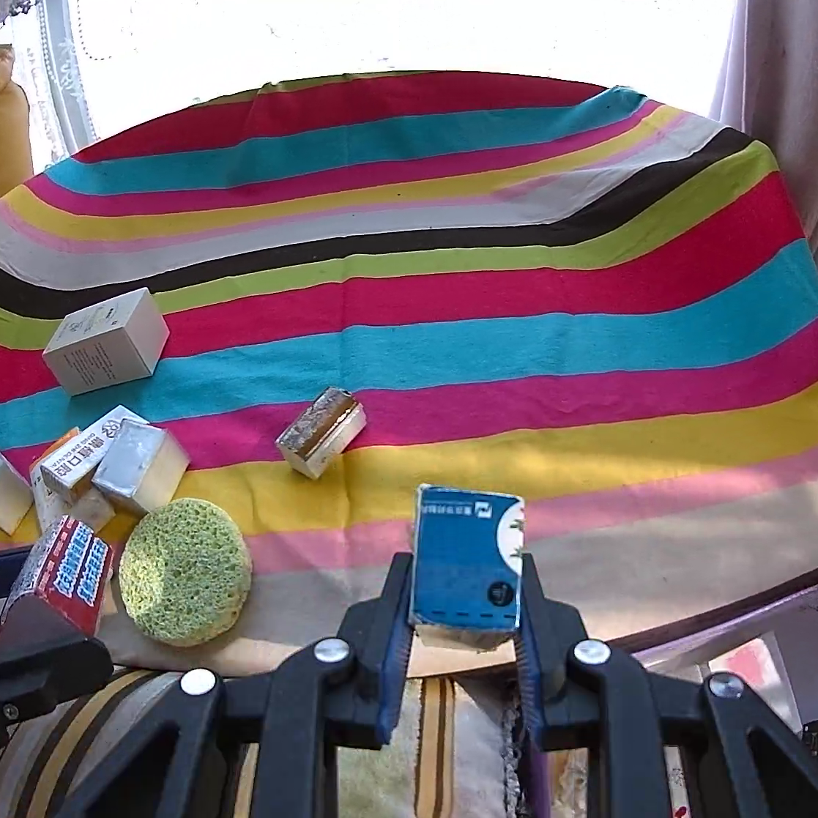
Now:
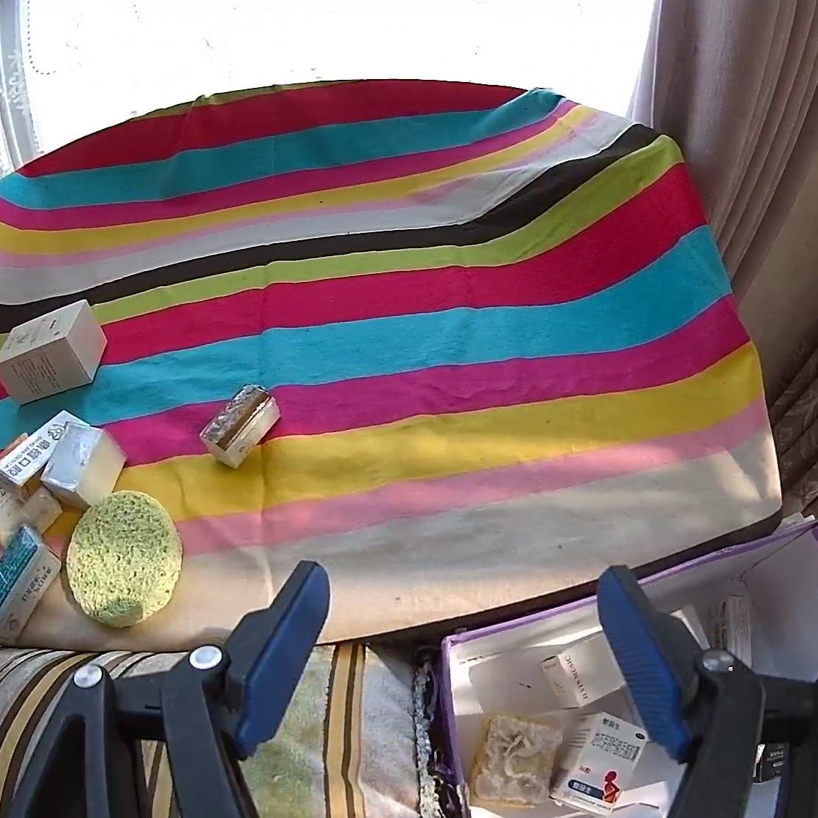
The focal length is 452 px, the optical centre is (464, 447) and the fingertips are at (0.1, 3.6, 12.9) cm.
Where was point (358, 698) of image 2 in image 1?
[449, 741]
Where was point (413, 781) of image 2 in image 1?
out of view
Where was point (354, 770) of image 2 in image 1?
out of view
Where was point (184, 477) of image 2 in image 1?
[255, 486]
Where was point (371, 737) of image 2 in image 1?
[464, 784]
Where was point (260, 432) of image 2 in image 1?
[344, 441]
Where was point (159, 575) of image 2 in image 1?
[225, 595]
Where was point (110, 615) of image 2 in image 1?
[168, 636]
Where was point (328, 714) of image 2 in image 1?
[419, 759]
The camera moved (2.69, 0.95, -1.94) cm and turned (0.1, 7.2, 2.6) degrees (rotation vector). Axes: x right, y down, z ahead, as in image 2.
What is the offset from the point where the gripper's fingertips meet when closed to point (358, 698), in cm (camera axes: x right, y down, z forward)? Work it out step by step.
In image 1: (449, 741)
Lens distortion: too large to triangulate
Depth ≈ 17.2 cm
Right of the camera ≈ -4.7 cm
Down from the camera ≈ 11.0 cm
From the fingertips = (right, down, depth) - fingertips = (-4.7, 11.0, 17.2) - (0.1, 3.6, 12.9) = (-4.8, 7.4, 4.3) cm
Between the fingers? no
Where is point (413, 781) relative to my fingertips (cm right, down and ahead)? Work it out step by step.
In image 1: out of view, so can't triangulate
Depth ≈ 14.9 cm
Right of the camera ≈ -2.1 cm
Down from the camera ≈ 13.9 cm
From the fingertips = (right, down, depth) - fingertips = (-2.1, 13.9, 14.9) - (0.1, 3.6, 12.9) = (-2.2, 10.3, 2.0) cm
Between the fingers? no
